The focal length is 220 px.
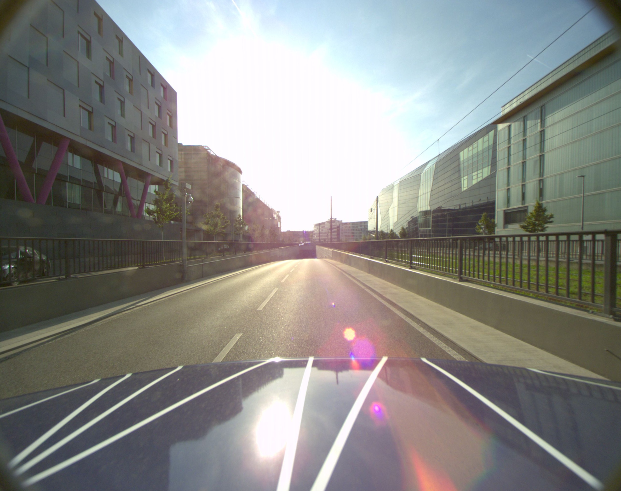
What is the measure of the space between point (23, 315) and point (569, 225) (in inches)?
1856

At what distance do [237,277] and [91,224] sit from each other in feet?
72.5

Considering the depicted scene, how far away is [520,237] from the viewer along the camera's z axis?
3565cm

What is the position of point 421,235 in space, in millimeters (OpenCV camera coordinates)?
(34136, -3748, 67623)

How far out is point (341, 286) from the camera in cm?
898

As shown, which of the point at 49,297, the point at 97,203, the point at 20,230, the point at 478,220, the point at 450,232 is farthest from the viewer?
the point at 450,232

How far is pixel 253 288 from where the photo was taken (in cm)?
909

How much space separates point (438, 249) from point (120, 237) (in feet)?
112

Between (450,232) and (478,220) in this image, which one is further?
(450,232)

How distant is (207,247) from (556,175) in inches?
1776

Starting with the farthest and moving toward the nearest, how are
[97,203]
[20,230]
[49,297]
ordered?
[97,203]
[20,230]
[49,297]

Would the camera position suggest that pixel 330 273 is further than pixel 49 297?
Yes

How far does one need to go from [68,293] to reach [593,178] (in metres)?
46.3

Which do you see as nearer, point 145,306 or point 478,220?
point 145,306

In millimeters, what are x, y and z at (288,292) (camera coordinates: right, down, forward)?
(-856, 1667, 8107)

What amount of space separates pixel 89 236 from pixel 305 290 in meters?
27.5

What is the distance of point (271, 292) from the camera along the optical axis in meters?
8.26

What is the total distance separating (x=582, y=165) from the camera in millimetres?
27567

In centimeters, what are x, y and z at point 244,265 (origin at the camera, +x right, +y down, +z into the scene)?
(-594, 154, 1911)

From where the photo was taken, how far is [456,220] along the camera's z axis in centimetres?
5129

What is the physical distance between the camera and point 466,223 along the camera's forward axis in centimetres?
4822

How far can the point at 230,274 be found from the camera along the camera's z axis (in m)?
14.5

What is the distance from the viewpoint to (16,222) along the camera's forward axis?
17.3m
